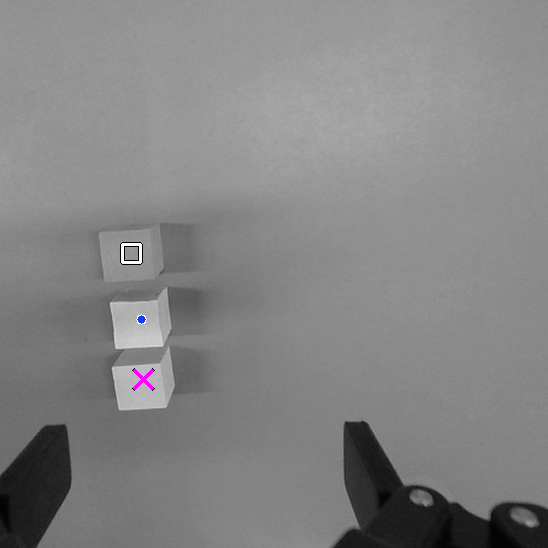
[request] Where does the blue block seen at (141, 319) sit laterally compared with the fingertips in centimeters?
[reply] left by 10.0
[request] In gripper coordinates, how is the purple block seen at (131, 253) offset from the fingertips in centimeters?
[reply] left by 10.9 / up by 2.4 / forward by 38.5
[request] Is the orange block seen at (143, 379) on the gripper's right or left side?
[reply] left
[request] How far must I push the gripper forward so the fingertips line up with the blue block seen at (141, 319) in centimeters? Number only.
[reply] 39.0
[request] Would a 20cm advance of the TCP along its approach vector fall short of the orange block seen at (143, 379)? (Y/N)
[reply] Y.
